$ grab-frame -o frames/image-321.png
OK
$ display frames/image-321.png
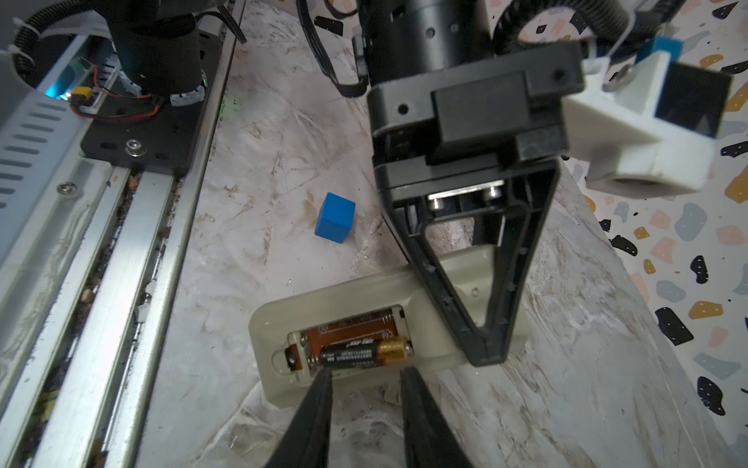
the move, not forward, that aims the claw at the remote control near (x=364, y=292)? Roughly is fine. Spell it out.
left zero millimetres and up eight millimetres
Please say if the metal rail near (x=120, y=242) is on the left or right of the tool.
left
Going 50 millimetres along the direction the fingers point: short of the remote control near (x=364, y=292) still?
no
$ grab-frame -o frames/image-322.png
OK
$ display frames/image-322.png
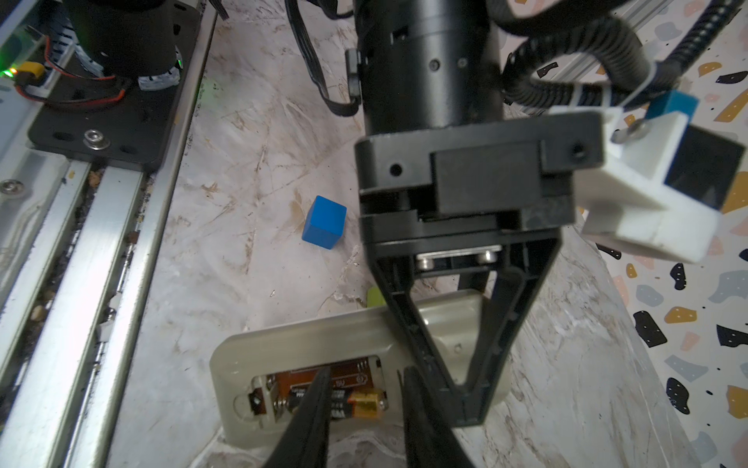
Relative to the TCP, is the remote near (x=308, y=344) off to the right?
no
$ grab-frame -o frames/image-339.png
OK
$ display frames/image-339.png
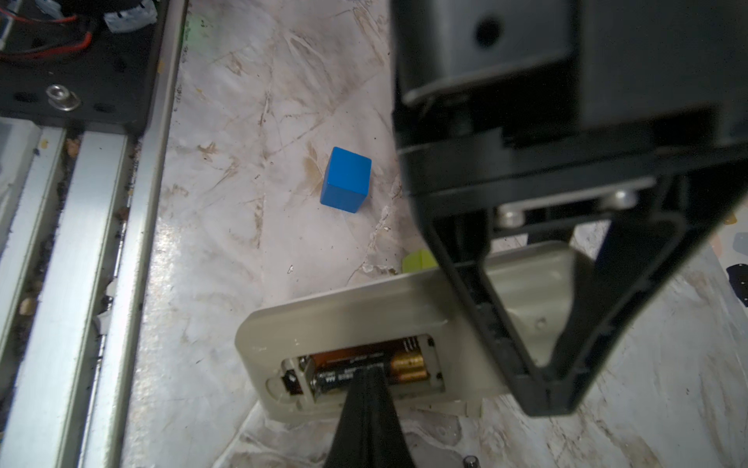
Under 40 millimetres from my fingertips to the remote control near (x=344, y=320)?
yes
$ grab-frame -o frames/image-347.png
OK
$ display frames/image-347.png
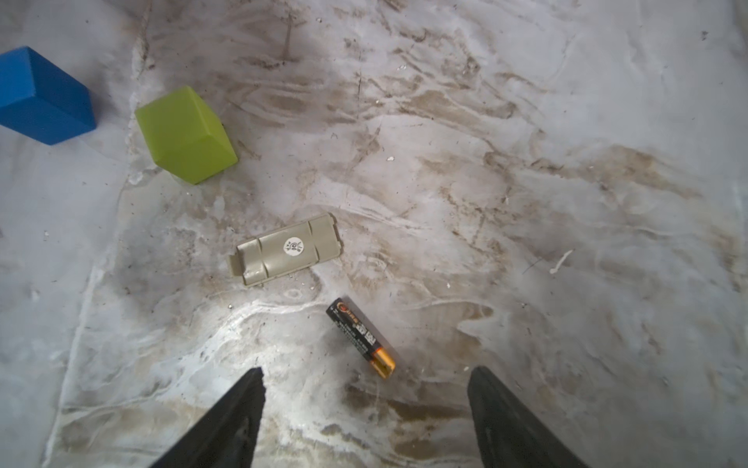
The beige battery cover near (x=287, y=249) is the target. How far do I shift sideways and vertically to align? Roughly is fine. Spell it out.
left forty-three millimetres and up fourteen millimetres
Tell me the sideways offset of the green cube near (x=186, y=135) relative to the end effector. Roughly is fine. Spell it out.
left eighty-seven millimetres
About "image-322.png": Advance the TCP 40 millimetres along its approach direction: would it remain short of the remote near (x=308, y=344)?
no
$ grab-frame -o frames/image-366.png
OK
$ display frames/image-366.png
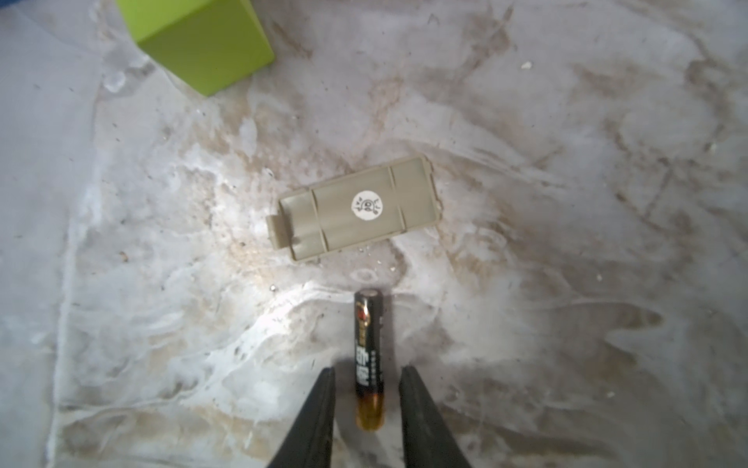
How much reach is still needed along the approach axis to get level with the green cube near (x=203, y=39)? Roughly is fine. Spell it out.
thirty millimetres
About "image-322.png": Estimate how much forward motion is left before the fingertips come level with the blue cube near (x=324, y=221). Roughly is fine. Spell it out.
one hundred forty-five millimetres
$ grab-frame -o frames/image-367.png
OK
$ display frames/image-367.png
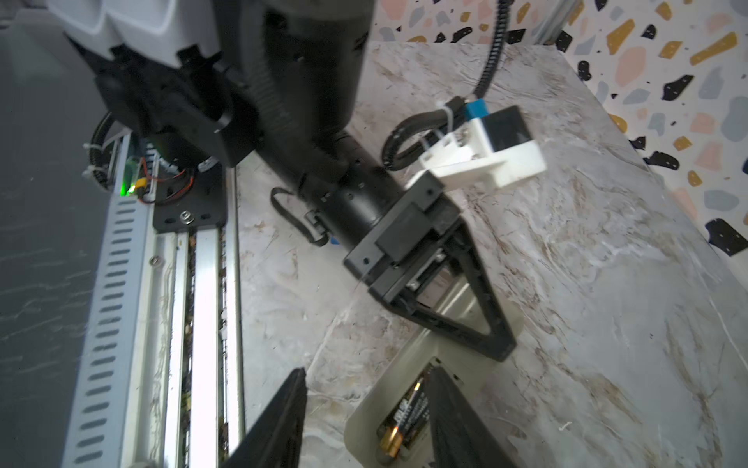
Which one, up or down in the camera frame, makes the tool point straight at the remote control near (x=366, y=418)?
down
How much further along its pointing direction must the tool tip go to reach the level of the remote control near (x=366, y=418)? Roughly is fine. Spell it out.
thirty-four millimetres
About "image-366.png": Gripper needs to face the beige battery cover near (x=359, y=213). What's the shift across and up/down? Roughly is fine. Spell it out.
left two millimetres and up fifty millimetres
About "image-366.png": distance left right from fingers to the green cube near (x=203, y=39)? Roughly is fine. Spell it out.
left forty-six millimetres
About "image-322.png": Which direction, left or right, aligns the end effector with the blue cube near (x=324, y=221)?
left
